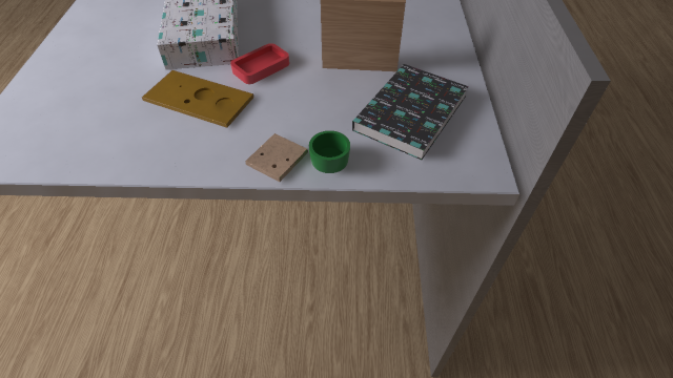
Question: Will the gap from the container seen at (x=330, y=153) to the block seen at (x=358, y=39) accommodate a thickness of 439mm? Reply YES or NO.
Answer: NO

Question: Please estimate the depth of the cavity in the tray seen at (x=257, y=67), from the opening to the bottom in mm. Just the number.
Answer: 11

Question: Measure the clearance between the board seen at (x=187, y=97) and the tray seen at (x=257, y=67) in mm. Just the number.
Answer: 27

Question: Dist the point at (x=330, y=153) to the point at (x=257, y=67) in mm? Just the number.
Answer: 253

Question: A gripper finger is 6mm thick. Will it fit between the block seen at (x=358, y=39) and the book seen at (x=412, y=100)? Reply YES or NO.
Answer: YES

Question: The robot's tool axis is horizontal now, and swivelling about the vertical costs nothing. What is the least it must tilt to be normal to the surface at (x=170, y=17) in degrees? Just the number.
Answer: 90

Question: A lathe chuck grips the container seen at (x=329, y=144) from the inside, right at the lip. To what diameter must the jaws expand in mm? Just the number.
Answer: 51

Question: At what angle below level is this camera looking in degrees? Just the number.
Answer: 50

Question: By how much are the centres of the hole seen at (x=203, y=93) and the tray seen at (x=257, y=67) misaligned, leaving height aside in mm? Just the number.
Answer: 124

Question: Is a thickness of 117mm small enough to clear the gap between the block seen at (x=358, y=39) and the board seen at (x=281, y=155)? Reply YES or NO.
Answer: YES

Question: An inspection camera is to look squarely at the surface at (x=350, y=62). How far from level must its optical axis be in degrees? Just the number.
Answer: 0

